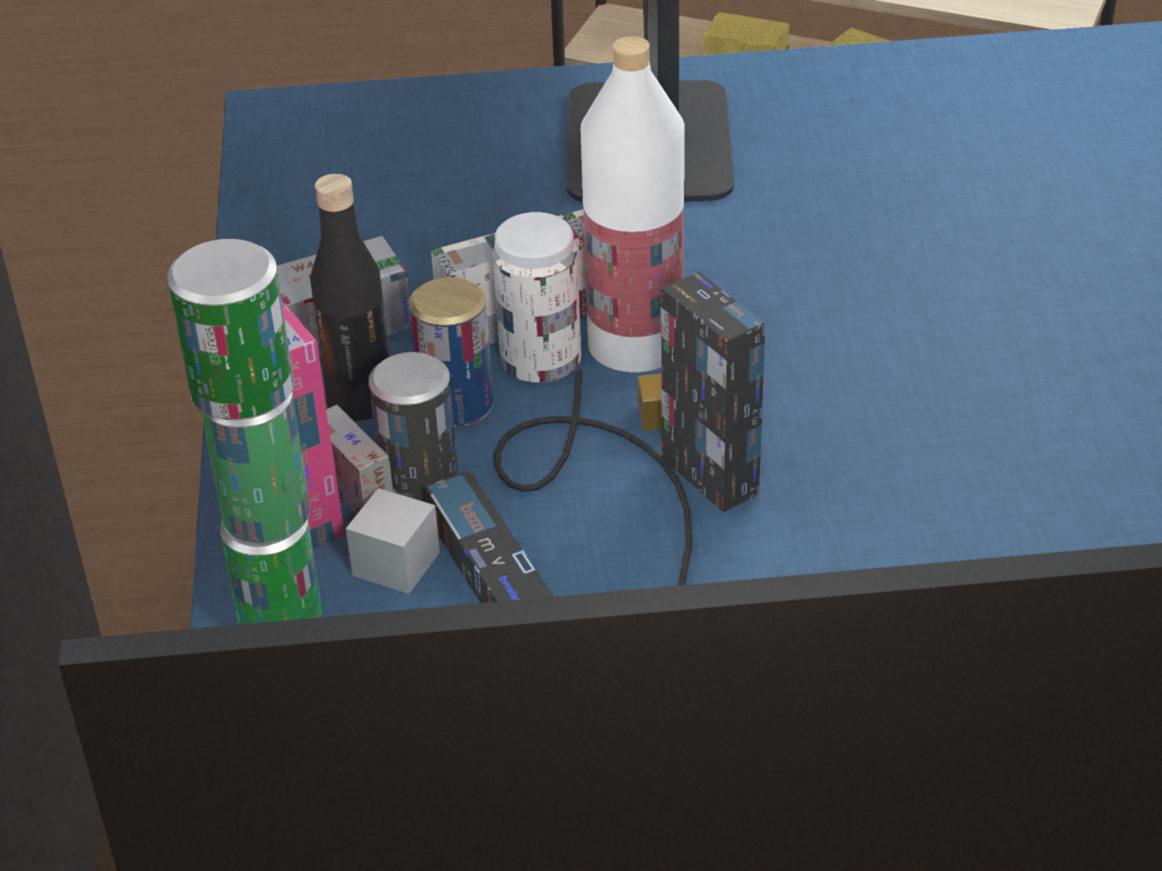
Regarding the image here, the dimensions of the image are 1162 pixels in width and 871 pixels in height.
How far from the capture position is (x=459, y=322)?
1.746 m

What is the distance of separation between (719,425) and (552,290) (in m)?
0.218

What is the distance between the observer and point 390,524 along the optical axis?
1656 mm

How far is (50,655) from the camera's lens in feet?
8.105

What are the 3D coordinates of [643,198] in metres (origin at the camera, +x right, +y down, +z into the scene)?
(0.053, -0.201, 1.755)

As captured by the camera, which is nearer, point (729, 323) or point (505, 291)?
point (729, 323)

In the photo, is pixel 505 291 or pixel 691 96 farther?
pixel 691 96

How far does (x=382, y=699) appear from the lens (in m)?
1.227

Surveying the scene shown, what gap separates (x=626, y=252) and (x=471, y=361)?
16.4cm

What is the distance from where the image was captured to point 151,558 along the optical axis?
305.1cm

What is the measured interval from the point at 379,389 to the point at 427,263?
36.1cm

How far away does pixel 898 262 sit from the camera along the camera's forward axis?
1992 millimetres

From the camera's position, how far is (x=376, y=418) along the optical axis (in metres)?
1.697

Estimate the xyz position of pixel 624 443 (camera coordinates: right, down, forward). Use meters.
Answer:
(0.038, 0.007, 1.802)

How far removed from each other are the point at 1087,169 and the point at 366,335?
31.20 inches

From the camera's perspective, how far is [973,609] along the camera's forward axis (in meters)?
1.225

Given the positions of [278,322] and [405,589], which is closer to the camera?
[278,322]

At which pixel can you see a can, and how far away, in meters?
[414,421], 1.679 meters
